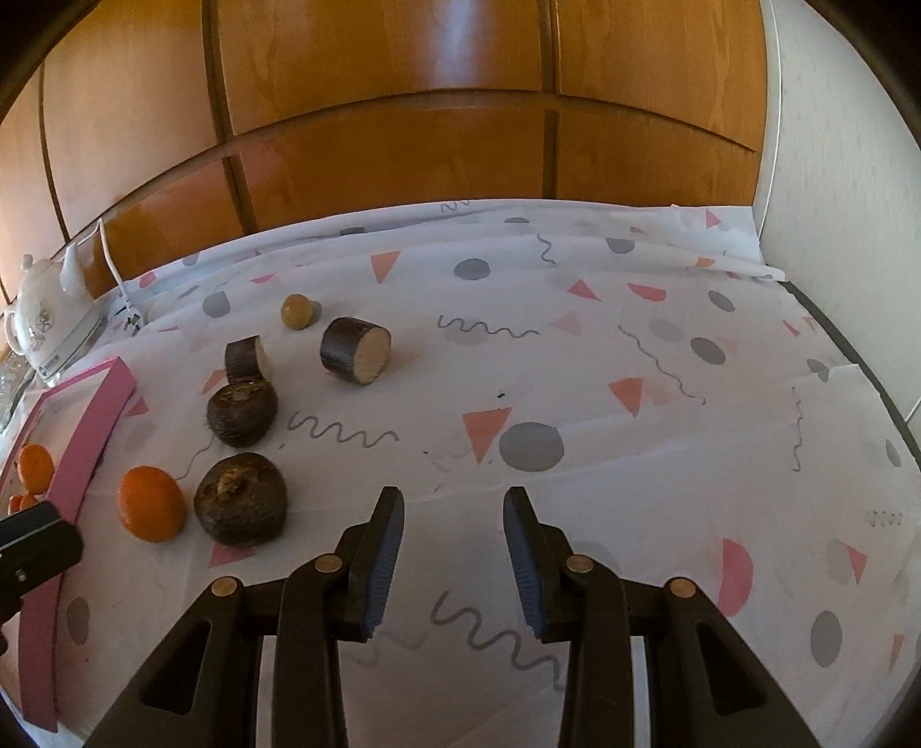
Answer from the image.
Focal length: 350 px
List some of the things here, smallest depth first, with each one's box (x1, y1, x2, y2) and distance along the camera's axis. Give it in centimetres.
brown sugarcane piece: [193, 452, 287, 546]; 12.3 cm
brown sugarcane piece: [206, 379, 278, 448]; 16.2 cm
brown sugarcane piece: [320, 317, 391, 385]; 17.9 cm
brown sugarcane piece: [224, 335, 271, 384]; 18.3 cm

